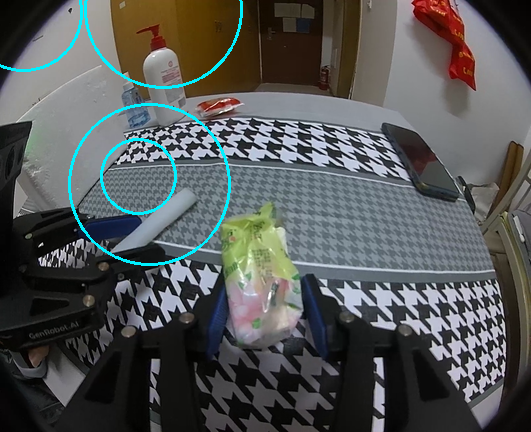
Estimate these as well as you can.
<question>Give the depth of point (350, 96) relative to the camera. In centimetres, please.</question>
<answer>153.6</answer>
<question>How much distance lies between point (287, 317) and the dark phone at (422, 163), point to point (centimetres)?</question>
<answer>25.1</answer>
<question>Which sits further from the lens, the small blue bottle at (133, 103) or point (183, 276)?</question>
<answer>small blue bottle at (133, 103)</answer>
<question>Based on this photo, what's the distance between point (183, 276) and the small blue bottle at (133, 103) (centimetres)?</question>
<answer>38.9</answer>
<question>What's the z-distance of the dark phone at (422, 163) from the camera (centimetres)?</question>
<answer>19.7</answer>
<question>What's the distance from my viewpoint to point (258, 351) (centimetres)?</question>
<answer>10.4</answer>
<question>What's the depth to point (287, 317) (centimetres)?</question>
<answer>9.5</answer>
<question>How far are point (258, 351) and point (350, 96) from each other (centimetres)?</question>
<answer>210.5</answer>
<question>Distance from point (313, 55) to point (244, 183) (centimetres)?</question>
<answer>372.5</answer>
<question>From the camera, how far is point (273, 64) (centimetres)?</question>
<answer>272.4</answer>
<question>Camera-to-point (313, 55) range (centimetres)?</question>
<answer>246.5</answer>
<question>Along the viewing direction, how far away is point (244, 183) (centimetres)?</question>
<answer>19.2</answer>
